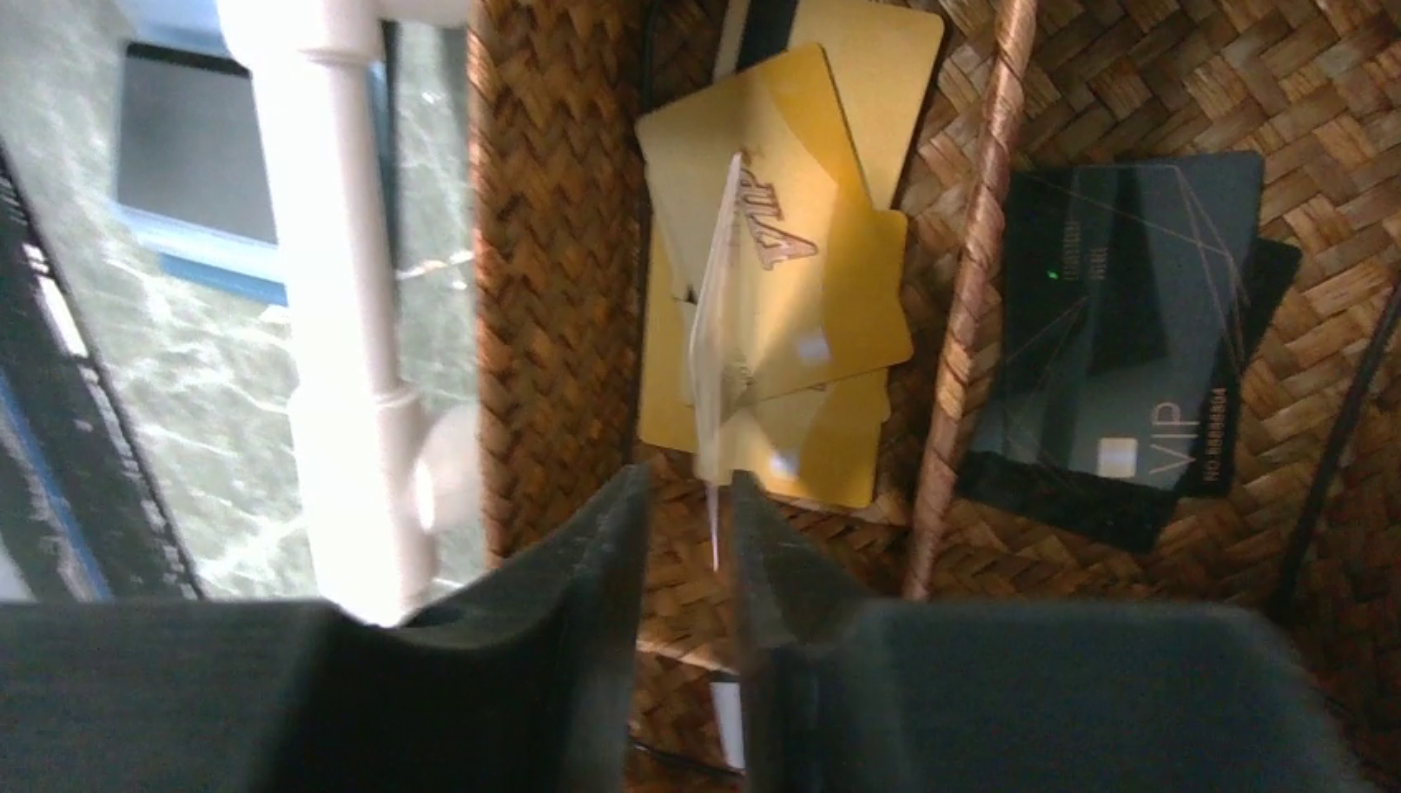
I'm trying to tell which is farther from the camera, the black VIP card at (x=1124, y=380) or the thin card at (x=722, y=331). My answer is the thin card.
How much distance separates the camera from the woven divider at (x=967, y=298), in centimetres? Maybe 11.7cm.
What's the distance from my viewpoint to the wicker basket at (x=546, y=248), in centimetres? 16.3cm or so.
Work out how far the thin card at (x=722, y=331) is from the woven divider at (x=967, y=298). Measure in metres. Looks like 0.100m.
